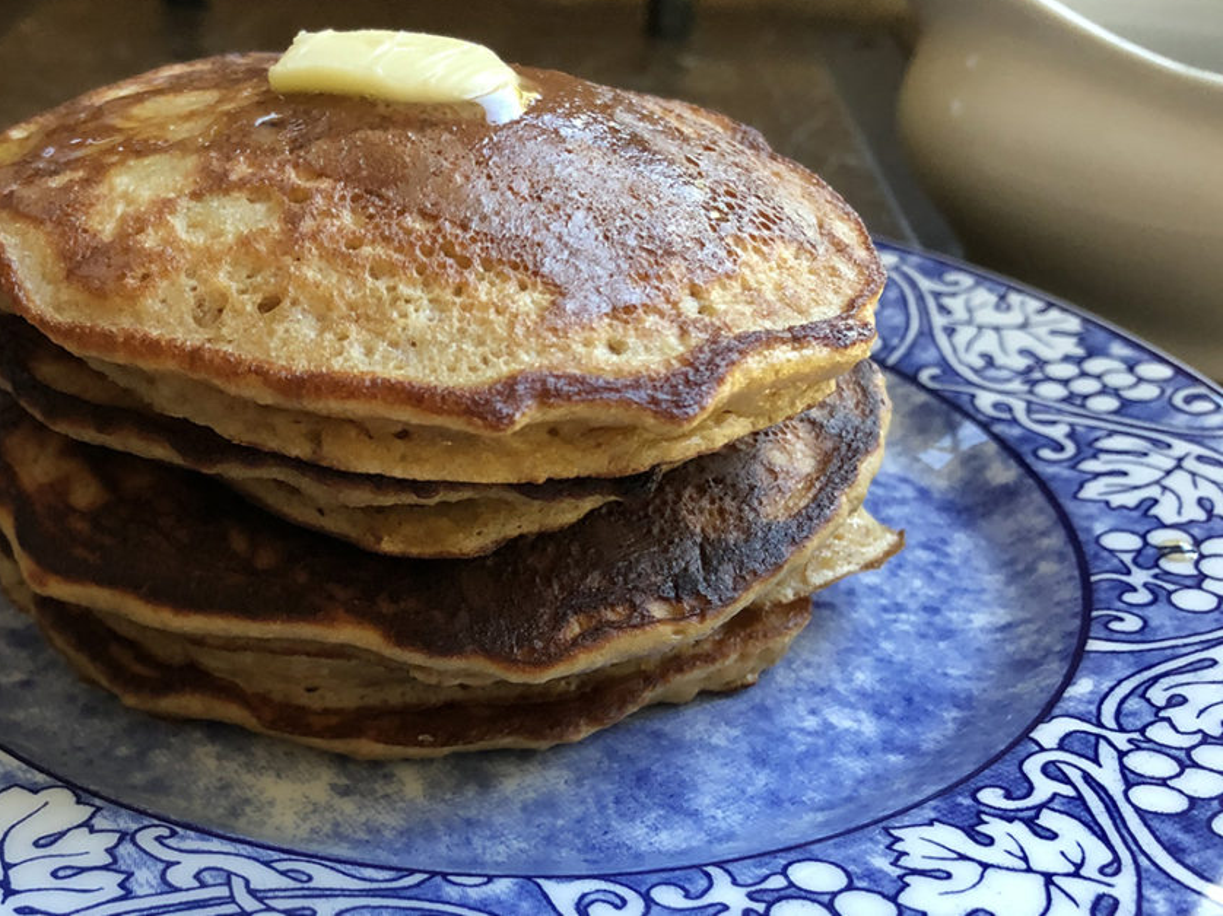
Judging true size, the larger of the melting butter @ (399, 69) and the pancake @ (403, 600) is the pancake.
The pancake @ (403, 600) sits 0.261 m from the camera.
